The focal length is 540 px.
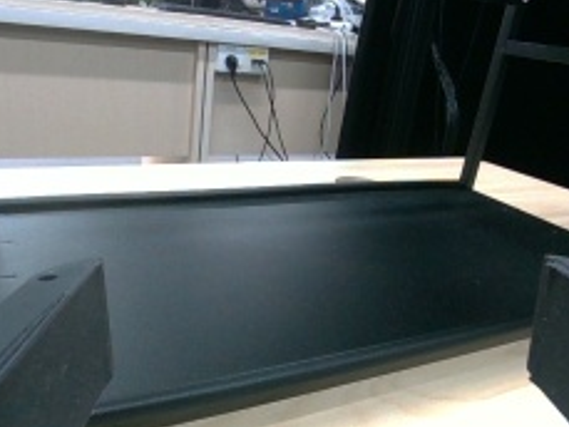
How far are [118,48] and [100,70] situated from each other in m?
0.071

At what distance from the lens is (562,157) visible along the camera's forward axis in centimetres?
112.7

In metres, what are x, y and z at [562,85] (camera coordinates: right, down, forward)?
(0.571, -0.261, 1.129)

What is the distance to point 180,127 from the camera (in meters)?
1.534

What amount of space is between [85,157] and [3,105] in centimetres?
22.9

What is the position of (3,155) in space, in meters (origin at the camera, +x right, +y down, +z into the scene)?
(-0.689, -0.142, 1.324)

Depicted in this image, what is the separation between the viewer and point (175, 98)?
4.909ft

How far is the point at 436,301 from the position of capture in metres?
0.266

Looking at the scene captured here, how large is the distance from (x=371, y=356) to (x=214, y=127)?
142.9 centimetres

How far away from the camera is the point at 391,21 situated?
1.325 m

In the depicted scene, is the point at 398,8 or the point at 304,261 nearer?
the point at 304,261

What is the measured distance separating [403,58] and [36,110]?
89.8cm

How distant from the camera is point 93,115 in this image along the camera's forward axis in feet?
4.598

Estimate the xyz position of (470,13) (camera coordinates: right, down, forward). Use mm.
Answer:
(440, -470, 1308)

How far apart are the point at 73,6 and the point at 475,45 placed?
0.974 meters

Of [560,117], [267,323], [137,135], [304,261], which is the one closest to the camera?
[267,323]

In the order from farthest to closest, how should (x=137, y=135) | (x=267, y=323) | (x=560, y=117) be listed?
(x=137, y=135)
(x=560, y=117)
(x=267, y=323)

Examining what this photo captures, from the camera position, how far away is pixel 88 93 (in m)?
1.376

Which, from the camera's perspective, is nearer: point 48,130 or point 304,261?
point 304,261

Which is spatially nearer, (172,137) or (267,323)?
(267,323)

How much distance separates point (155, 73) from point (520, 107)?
2.963 ft

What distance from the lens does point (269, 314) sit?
0.238 meters

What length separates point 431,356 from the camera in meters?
0.226
